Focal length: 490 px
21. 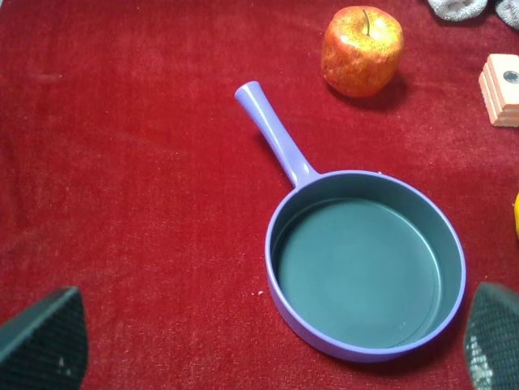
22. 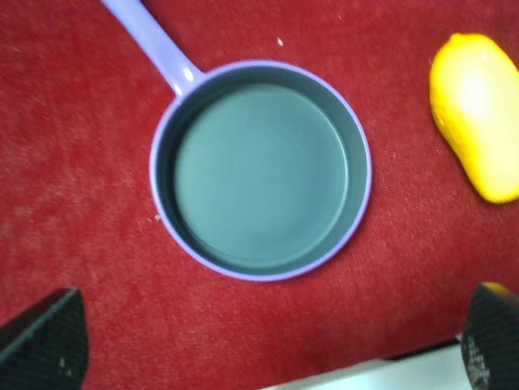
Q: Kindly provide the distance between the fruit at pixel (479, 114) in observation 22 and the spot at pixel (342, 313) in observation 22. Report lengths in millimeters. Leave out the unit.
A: 167
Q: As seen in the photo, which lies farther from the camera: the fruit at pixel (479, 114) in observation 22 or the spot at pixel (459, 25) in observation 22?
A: spot at pixel (459, 25) in observation 22
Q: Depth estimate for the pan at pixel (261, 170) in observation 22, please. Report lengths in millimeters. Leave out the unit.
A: 358
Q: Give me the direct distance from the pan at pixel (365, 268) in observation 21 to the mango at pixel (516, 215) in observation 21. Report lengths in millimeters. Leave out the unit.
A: 141
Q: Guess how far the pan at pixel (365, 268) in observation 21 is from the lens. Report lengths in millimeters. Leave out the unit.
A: 393
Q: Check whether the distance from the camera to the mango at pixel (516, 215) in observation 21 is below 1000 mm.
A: yes
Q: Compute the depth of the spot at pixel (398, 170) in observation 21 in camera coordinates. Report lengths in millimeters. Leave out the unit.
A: 448
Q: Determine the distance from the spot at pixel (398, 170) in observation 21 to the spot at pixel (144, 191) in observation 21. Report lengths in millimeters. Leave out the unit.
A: 226
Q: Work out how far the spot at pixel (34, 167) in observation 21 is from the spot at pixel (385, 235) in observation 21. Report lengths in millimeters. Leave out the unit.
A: 307
